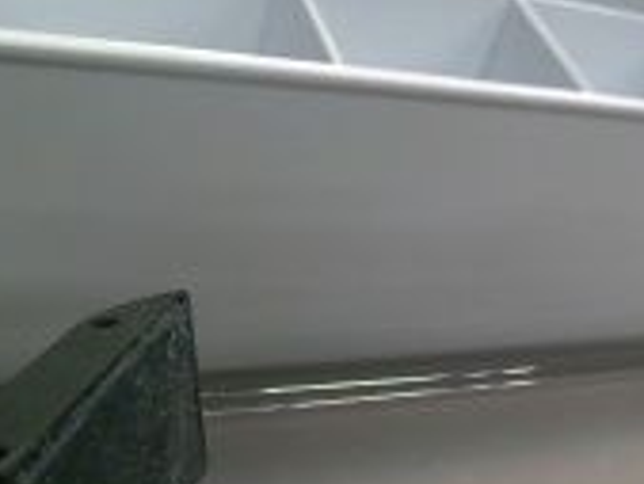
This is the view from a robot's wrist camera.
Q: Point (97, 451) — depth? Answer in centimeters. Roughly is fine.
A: Around 8 cm
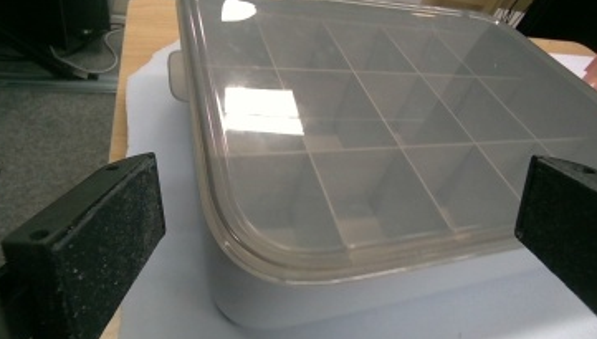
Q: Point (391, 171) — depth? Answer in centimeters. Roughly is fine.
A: Around 20 cm
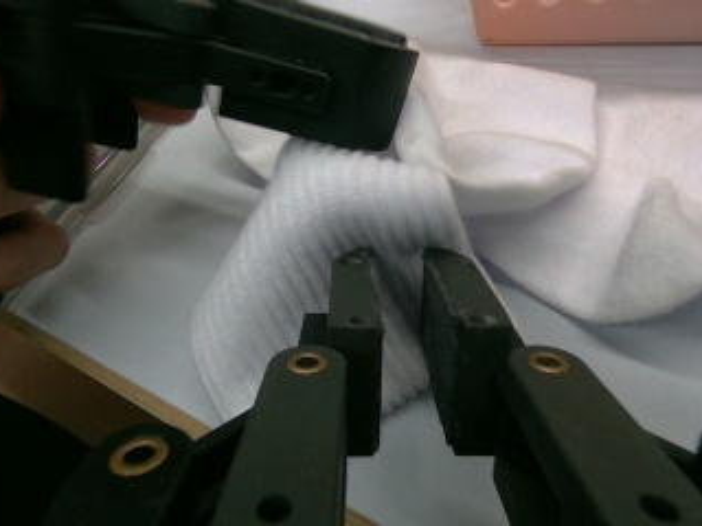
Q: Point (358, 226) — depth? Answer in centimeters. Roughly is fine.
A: Around 10 cm
